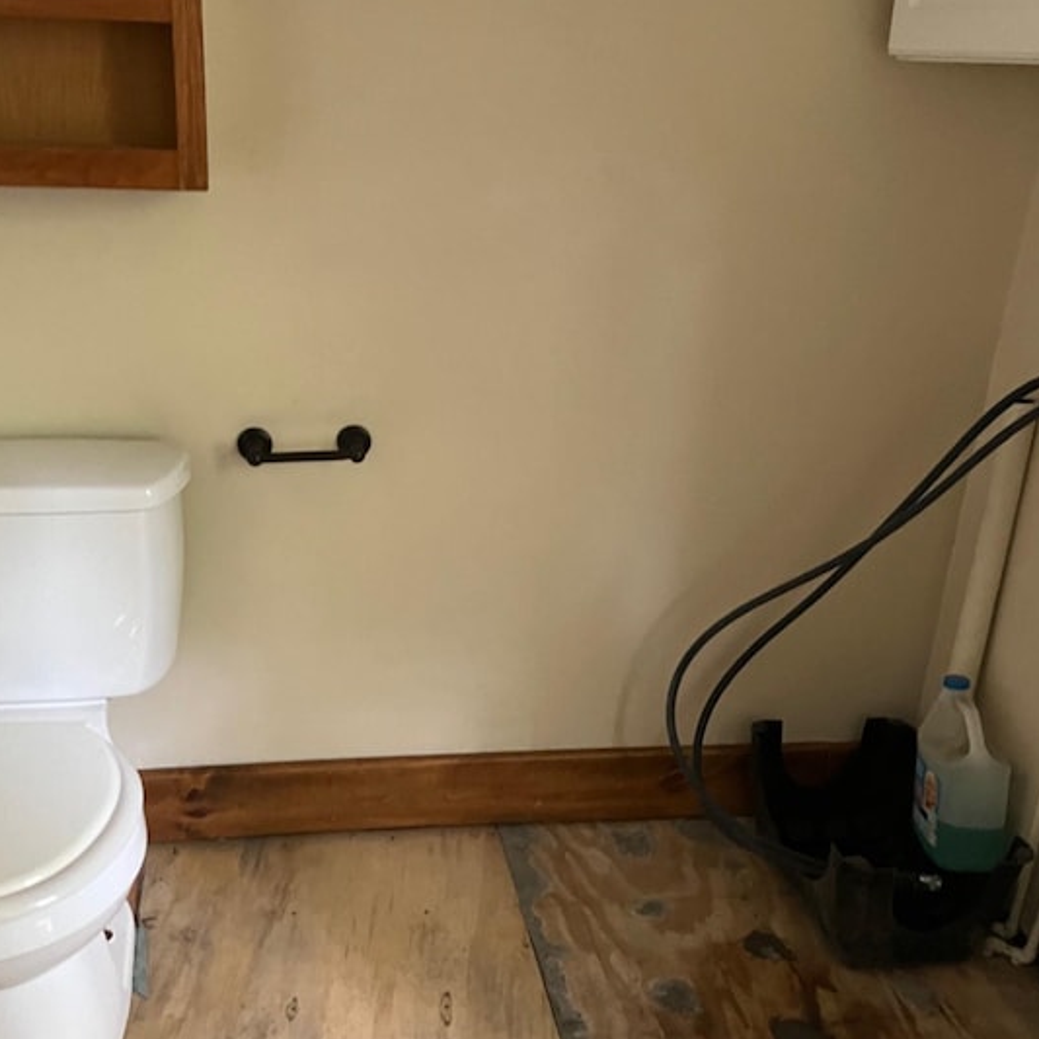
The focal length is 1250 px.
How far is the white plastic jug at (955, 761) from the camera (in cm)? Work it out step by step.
Endpoints: (964, 676), (958, 874)
Actual span ≈ 31.3 cm
Span in the image = √((964 − 958)² + (874 − 676)²) = 198 px
Distance from the camera = focal length × actual span ÷ span in the image = 1250 × 31.3 ÷ 198 = 197.6 cm
